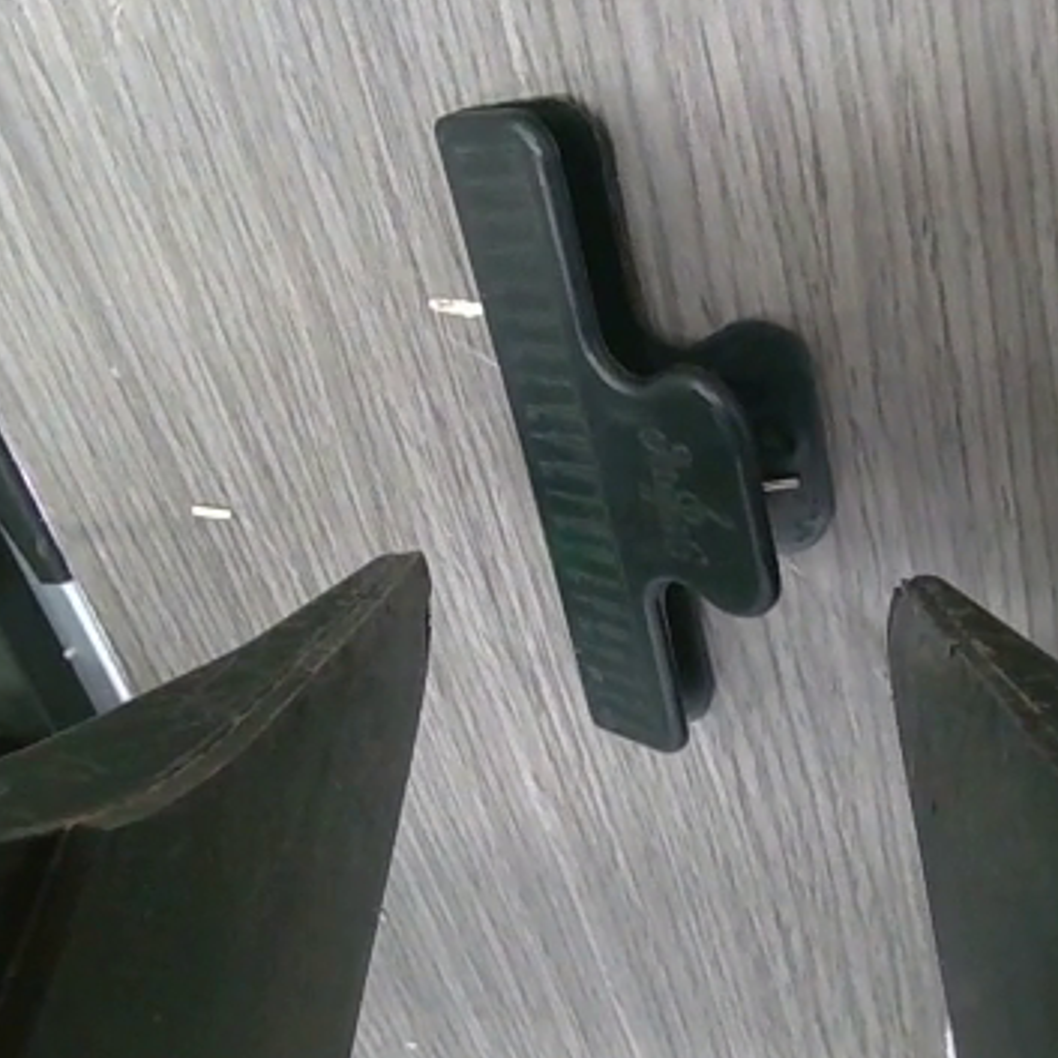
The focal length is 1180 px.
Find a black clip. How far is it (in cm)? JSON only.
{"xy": [675, 463], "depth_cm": 15.3}
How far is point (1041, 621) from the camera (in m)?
0.170
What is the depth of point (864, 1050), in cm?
22.5
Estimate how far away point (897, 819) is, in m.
0.195
